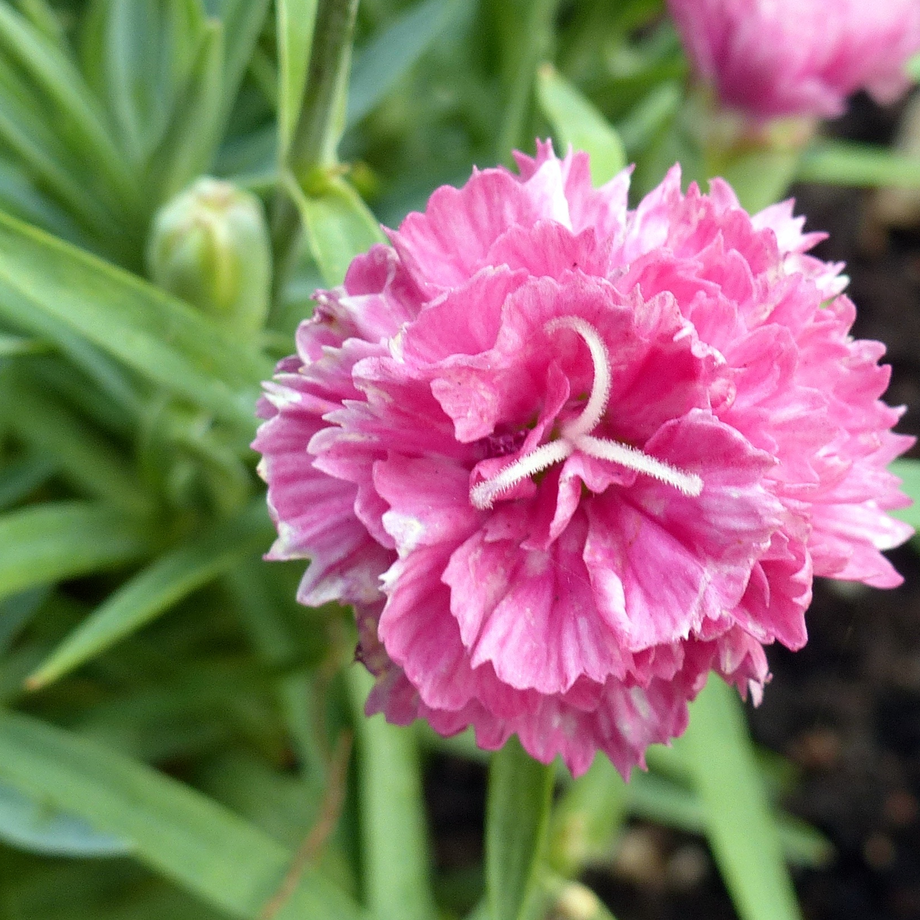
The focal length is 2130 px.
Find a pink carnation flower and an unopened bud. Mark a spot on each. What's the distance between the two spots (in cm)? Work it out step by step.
Pink carnation flower: at (579, 457), depth ≈ 11.6 cm
Unopened bud: at (215, 252), depth ≈ 14.1 cm
Difference across the image ≈ 2.8 cm
Depth difference = 14.1 − 11.6 = 2.5 cm
Distance = √(difference across the image² + depth difference²) = √(2.8² + 2.5²) = 3.8 cm
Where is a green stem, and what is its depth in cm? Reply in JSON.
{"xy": [322, 78], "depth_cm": 12.9}
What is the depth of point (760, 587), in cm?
11.6
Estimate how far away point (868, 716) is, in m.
0.223
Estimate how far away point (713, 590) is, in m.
0.114
